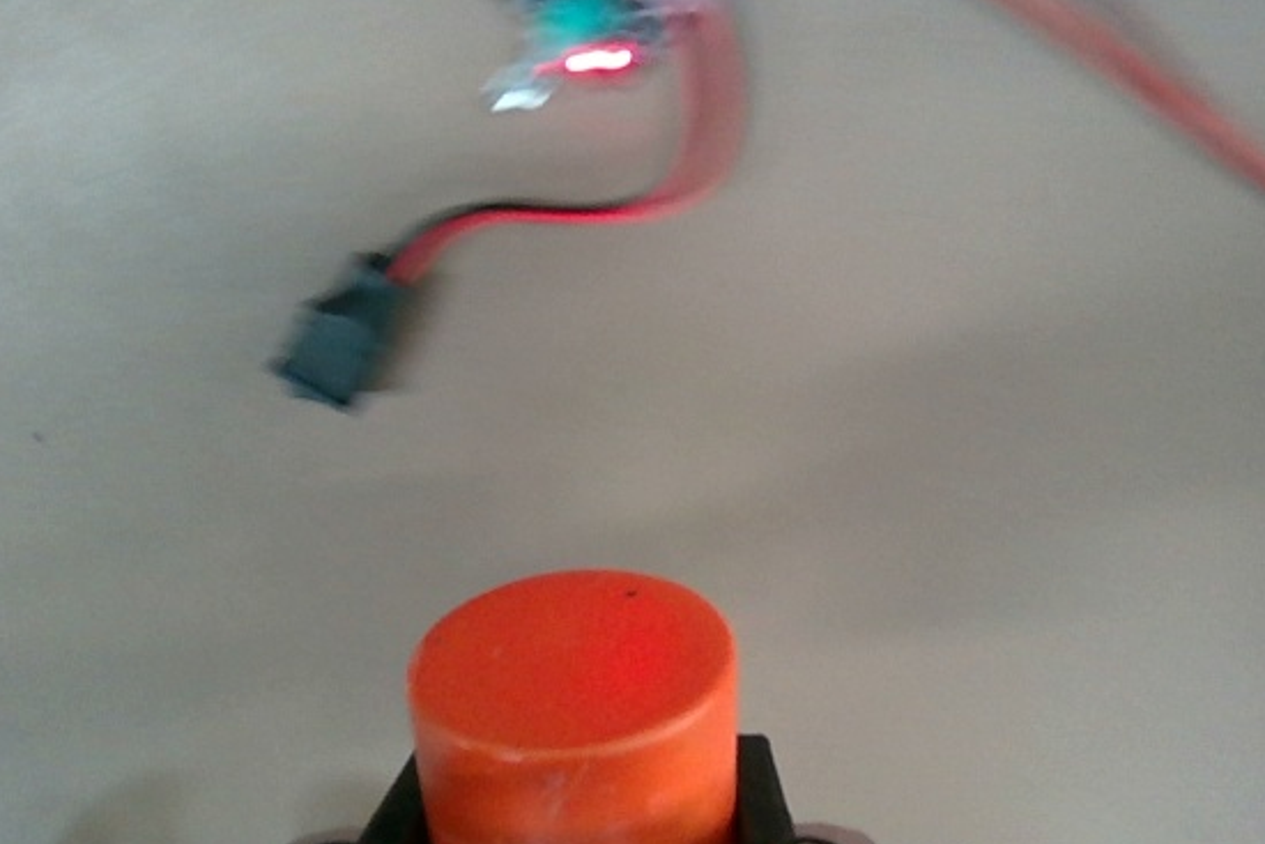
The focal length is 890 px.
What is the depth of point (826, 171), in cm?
19.8
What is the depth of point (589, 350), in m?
0.218
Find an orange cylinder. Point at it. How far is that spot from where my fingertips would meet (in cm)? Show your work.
Where the fingertips would meet: at (595, 781), depth: about 16.4 cm
Orange cylinder: at (576, 693), depth: about 11.6 cm
Ahead = object depth - fingertip depth = 11.6 - 16.4 = -4.8 cm
Right of the fingertips: about 0.1 cm
Down from the fingertips: about -3.0 cm
Total distance = sqrt(ahead^2 + right^2 + down^2) = sqrt((-4.8)^2 + 0.1^2 + (-3.0)^2) = 5.7 cm
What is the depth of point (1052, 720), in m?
0.265
